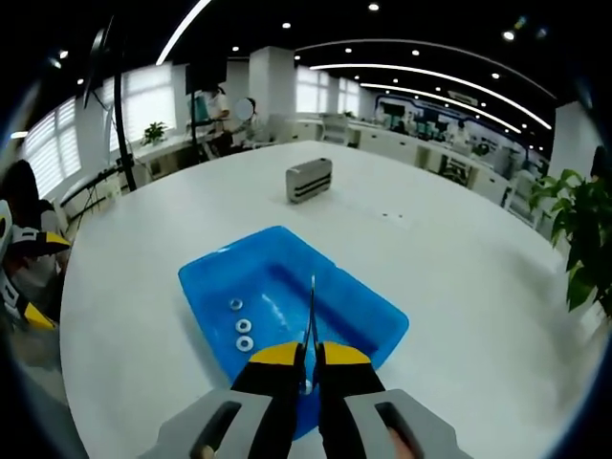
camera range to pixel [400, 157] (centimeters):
211
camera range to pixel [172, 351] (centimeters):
14
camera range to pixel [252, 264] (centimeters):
22
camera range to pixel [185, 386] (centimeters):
12
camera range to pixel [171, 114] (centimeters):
270
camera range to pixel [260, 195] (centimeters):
41
